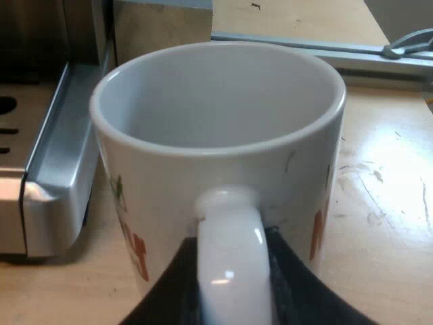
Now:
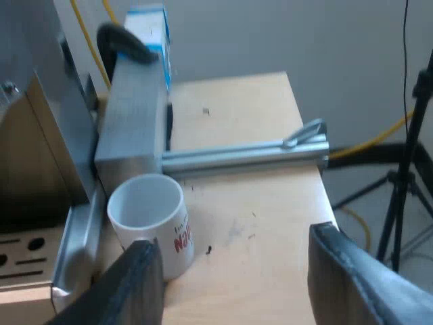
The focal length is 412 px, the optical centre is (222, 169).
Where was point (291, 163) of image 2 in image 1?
[387, 82]
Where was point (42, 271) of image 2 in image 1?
[8, 149]
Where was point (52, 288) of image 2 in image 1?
[24, 183]
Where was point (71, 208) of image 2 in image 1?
[68, 64]
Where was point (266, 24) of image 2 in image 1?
out of view
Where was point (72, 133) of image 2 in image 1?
out of view
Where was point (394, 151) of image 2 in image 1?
hidden
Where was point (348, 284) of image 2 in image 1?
on the gripper
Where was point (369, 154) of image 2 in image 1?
hidden
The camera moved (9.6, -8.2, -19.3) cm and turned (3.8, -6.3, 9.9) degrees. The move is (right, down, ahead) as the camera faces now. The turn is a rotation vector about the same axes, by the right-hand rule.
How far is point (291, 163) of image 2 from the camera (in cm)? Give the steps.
Match in image 1: (387, 82)
Lens distortion: small
Corrected for the turn = (387, 82) rotated by (-3.8, 6.3, -9.9) degrees = (423, 75)
Disparity in x = 423 − 291 = 132 px
Pixels from centre = 423 − 222 = 201 px
Depth = (focal length × move right − pixels from centre × move ahead) / disparity = (412 × 9.6 − 201 × (-19.3)) / 132 = (3955.2 − (-3879.3)) / 132 = 7834.5 / 132 = 59.4 cm
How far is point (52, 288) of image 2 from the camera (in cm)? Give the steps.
Match in image 1: (24, 183)
Lens distortion: small
Corrected for the turn = (24, 183) rotated by (-3.8, 6.3, -9.9) degrees = (83, 238)
Disparity in y = 238 − 288 = -50 px
Pixels from centre = 238 − 169 = 69 px
Depth = (focal length × move down − pixels from centre × move ahead) / disparity = (412 × (-8.2) − 69 × (-19.3)) / (-50) = (-3378.4 − (-1331.7)) / (-50) = -2046.7 / (-50) = 40.9 cm
